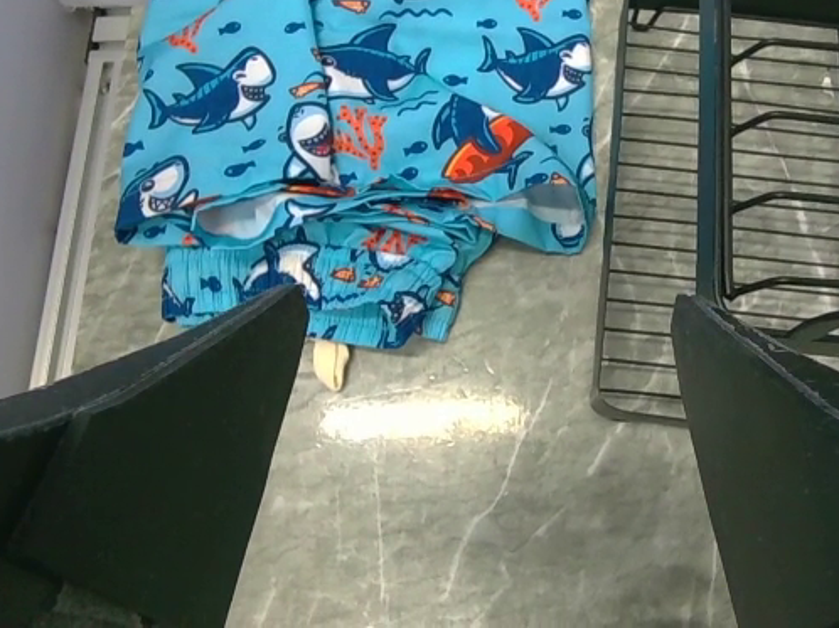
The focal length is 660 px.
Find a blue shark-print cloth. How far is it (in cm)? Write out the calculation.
Pixel: (352, 118)
Edges: (133, 115), (594, 168)
Size in pixels = √((594 − 133)² + (168 − 115)²) = 464 px
Real size ≈ 29.1 cm
Depth = focal length × real size / size in pixels = 660 × 29.1 / 464 = 41.4 cm
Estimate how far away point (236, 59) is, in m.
0.414
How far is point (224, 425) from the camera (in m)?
0.110
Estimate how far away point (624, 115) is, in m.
0.455
